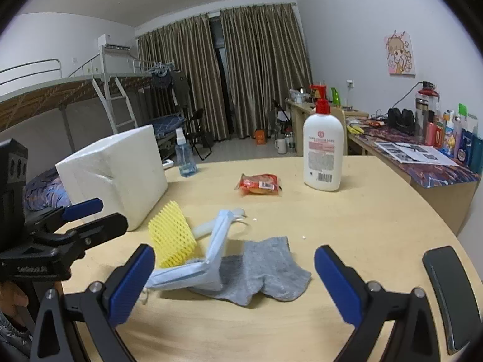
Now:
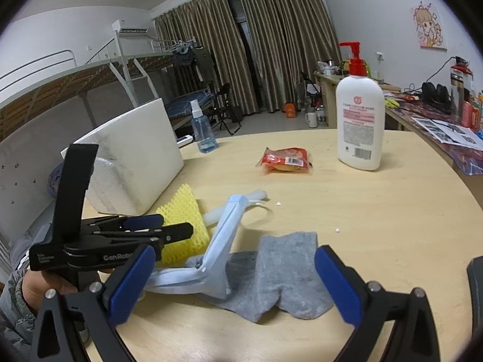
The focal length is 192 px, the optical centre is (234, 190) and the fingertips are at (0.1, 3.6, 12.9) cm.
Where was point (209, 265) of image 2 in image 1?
[211, 259]
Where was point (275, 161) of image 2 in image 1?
[250, 185]
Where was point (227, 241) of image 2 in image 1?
[221, 244]
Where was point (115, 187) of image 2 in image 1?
[112, 203]
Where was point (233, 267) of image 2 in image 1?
[224, 267]
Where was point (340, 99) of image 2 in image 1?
[306, 133]
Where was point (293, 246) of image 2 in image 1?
[270, 247]
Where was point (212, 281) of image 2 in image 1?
[213, 273]
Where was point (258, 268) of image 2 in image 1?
[245, 264]
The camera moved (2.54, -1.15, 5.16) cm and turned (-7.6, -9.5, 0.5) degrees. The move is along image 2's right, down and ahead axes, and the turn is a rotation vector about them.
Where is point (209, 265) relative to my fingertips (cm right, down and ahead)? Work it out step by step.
Same point in image 1: (211, 259)
Lens distortion: small
Corrected for the turn = (211, 259) rotated by (7.6, 9.5, -0.5) degrees = (244, 231)
Shift in x = 244 − 209 = 35 px
Pixels from centre = 244 − 234 = 10 px
Depth = (focal length × move right − pixels from centre × move ahead) ÷ shift = (192 × 2.54 − 10 × 5.16) ÷ 35 = (487.68 − 51.6) ÷ 35 = 436.08 ÷ 35 = 12.5 cm
Right of the camera ≈ -1.7 cm
Down from the camera ≈ 5.2 cm
From the fingertips = (right, down, depth) − fingertips = (-1.7, 5.2, 12.5) − (0.1, 3.6, 12.9) = (-1.8, 1.6, -0.4) cm
If I closed now, would that point be between the fingertips? maybe
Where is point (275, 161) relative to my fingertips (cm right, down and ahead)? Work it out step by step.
Same point in image 1: (250, 185)
Lens distortion: small
Corrected for the turn = (250, 185) rotated by (7.6, 9.5, -0.5) degrees = (283, 158)
Shift in x = 283 − 275 = 8 px, too small to triangulate
Depth by eye ≈ 29.3 cm
Right of the camera ≈ 6.4 cm
Down from the camera ≈ -4.7 cm
From the fingertips = (right, down, depth) − fingertips = (6.4, -4.7, 29.3) − (0.1, 3.6, 12.9) = (6.3, -8.3, 16.4) cm
If I closed now, would that point be between the fingertips? no
